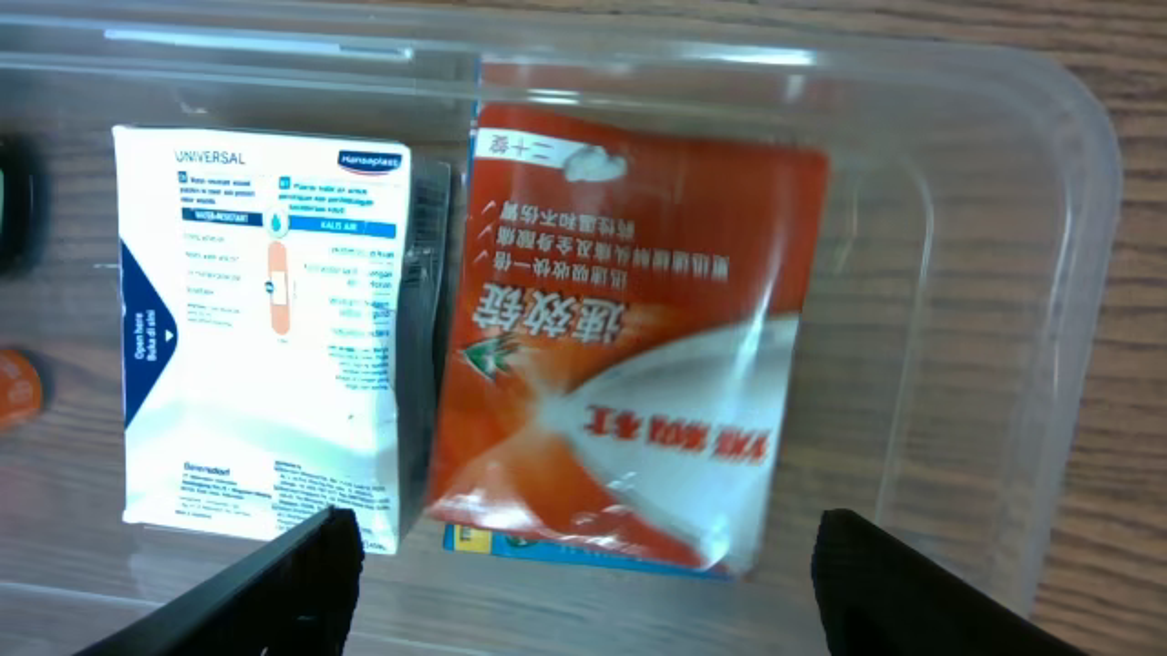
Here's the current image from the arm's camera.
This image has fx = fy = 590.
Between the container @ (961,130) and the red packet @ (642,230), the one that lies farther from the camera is the container.
